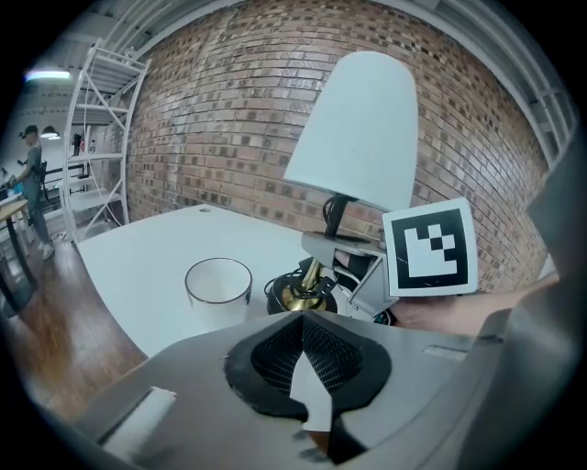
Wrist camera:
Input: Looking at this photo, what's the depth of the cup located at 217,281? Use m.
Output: The camera is 0.177 m from the cup located at 217,281.
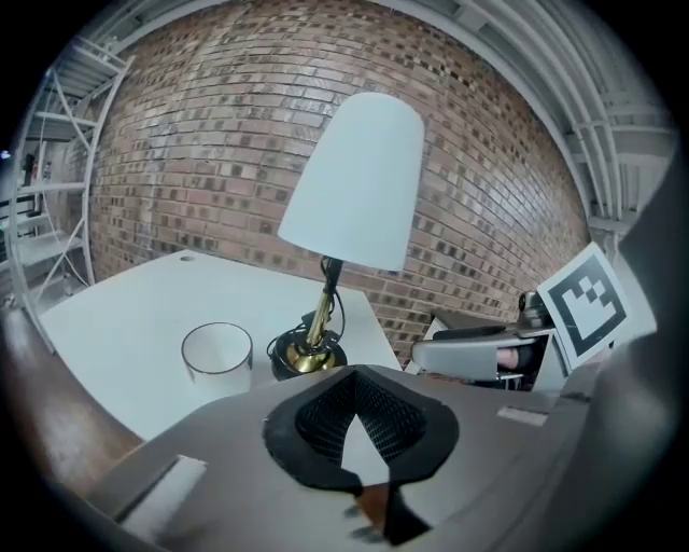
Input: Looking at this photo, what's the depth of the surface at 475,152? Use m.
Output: The camera is 0.528 m from the surface at 475,152.
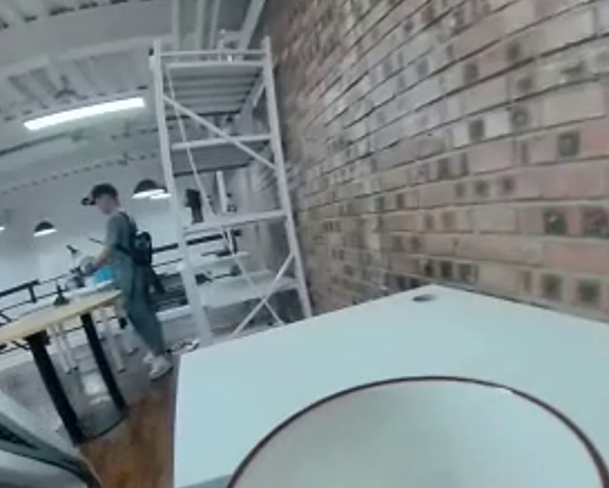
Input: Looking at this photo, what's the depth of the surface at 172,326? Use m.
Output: The camera is 4.001 m from the surface at 172,326.
